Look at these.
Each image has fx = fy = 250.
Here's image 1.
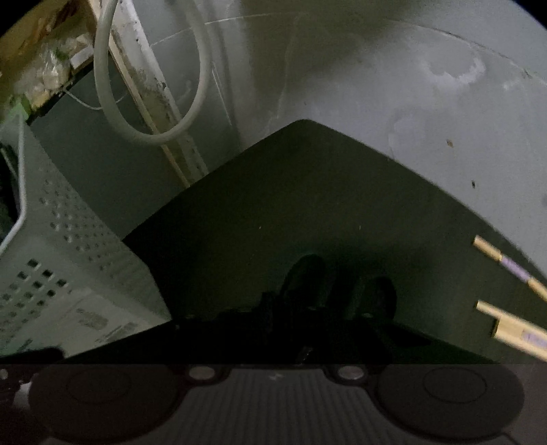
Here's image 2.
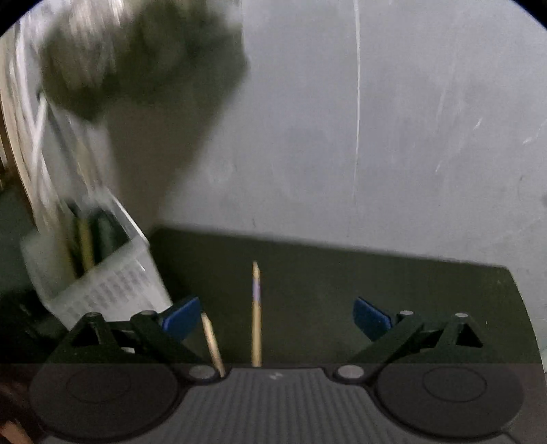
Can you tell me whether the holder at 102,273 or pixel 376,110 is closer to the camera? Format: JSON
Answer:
{"value": "holder at 102,273"}
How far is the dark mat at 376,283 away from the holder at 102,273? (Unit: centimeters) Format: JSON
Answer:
{"value_cm": 31.4}
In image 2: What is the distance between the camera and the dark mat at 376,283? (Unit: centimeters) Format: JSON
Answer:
{"value_cm": 31.8}
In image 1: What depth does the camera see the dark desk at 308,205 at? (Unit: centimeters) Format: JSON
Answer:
{"value_cm": 21.4}
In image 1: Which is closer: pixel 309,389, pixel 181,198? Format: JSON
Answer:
{"value": "pixel 309,389"}
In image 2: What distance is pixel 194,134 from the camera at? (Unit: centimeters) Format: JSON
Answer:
{"value_cm": 32.8}
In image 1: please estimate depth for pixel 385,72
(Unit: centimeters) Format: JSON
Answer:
{"value_cm": 16.9}
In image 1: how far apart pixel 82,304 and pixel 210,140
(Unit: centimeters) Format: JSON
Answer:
{"value_cm": 47.8}
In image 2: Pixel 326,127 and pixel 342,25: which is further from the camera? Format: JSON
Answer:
{"value": "pixel 326,127"}
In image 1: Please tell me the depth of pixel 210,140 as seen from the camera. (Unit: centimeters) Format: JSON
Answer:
{"value_cm": 50.6}
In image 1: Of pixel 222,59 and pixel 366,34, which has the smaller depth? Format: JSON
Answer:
{"value": "pixel 366,34"}
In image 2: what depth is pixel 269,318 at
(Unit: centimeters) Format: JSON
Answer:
{"value_cm": 28.9}
